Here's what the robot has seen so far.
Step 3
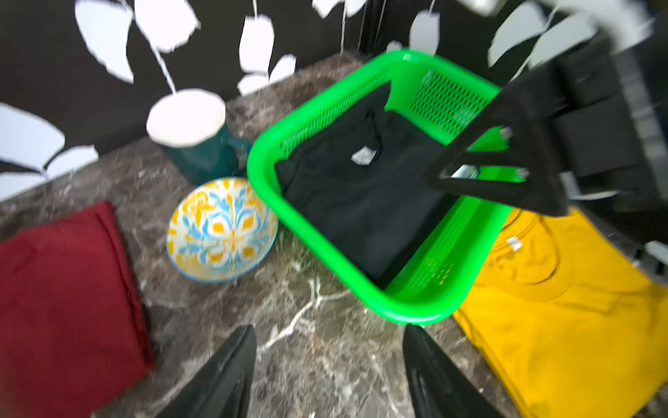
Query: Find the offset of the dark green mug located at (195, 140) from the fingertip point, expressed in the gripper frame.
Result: To bring the fingertips to the dark green mug located at (195, 140), the gripper must move 6 in to the left, 1 in up and 8 in forward.
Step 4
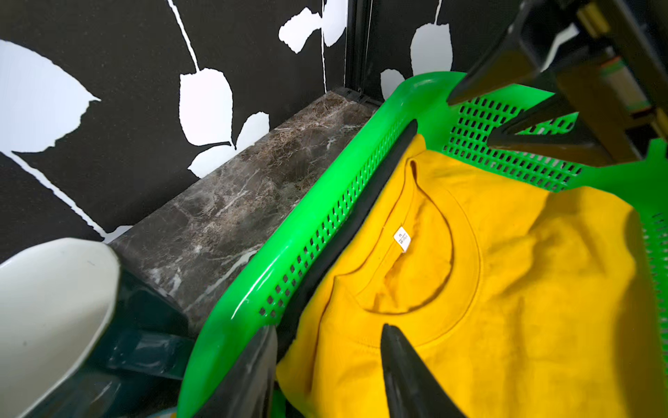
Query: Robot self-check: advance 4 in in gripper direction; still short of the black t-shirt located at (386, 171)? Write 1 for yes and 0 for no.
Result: 1
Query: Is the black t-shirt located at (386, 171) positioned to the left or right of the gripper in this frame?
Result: Measured against the claw, the black t-shirt located at (386, 171) lies right.
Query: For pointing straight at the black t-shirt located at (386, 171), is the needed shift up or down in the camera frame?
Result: Seen from the hand camera, aiming at the black t-shirt located at (386, 171) calls for a shift up.
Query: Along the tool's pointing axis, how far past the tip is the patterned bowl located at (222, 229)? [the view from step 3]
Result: The remaining forward travel before the fingers are even with the patterned bowl located at (222, 229) is 8 in.
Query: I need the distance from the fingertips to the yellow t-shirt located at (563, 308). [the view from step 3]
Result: The yellow t-shirt located at (563, 308) is located 14 in from the end effector's fingertips.
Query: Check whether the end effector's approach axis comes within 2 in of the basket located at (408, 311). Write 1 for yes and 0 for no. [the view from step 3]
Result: 0
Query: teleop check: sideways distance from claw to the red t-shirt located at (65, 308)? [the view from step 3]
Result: Measured sideways from the fingers, the position of the red t-shirt located at (65, 308) is 11 in to the left.
